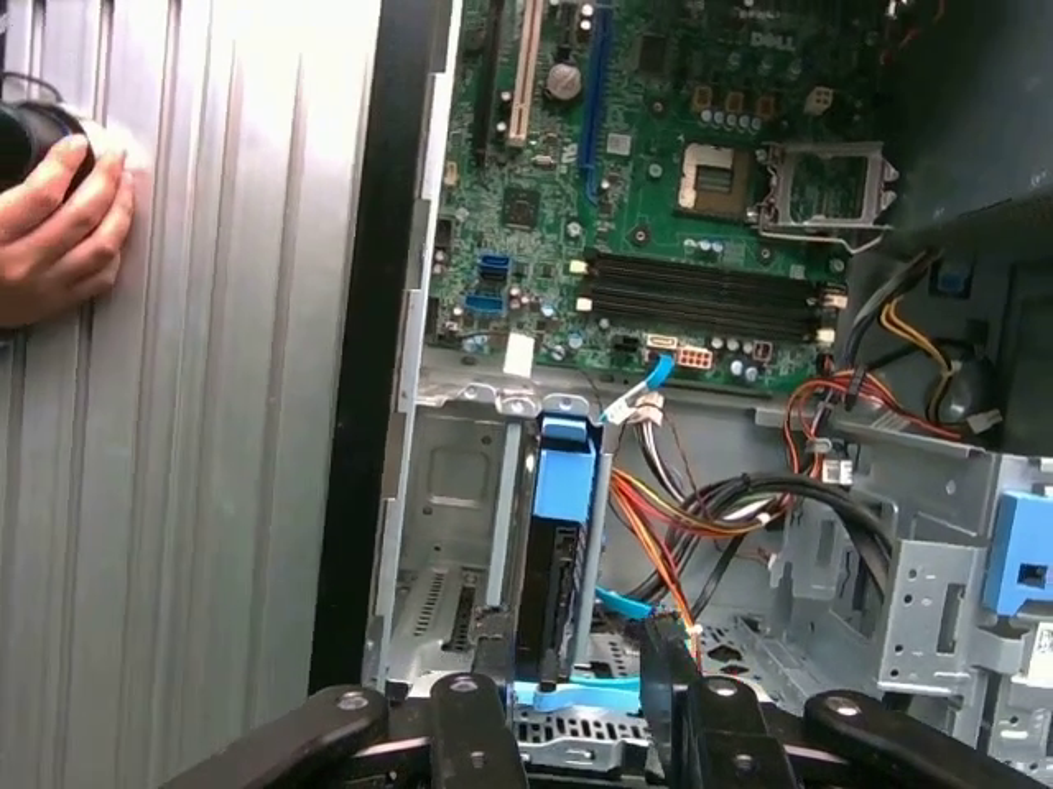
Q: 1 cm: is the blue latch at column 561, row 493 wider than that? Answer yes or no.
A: Yes
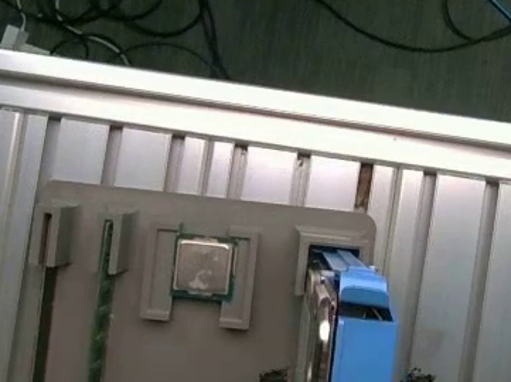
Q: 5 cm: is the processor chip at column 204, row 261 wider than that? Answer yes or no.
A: No
